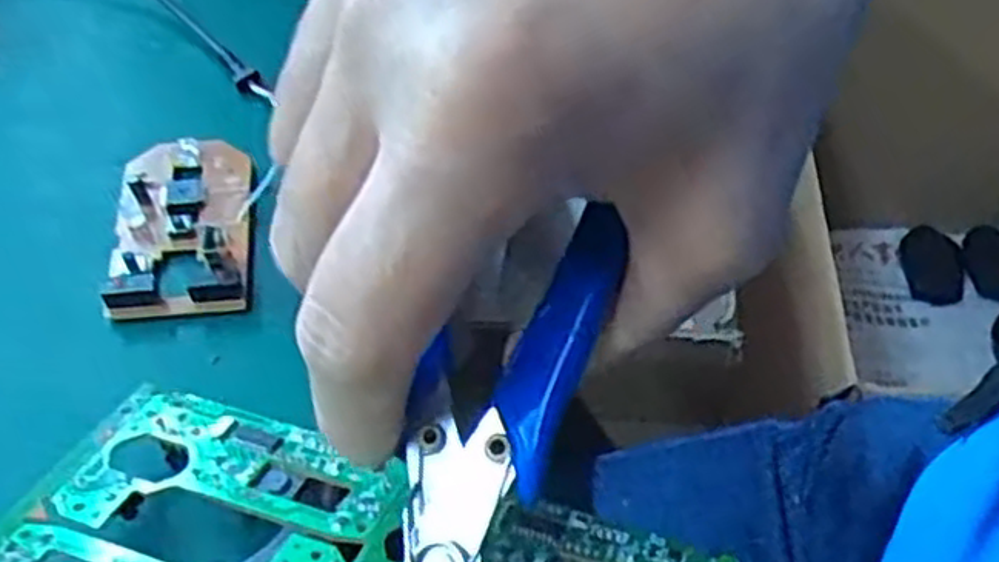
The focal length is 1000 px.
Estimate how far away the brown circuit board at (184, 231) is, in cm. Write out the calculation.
Edges: (178, 139), (178, 318)
True size ≈ 5.1 cm
Size in the image = 318 - 139 = 179 px
Depth = focal length · true size / size in the image = 1000 · 5.1 / 179 = 28.5 cm
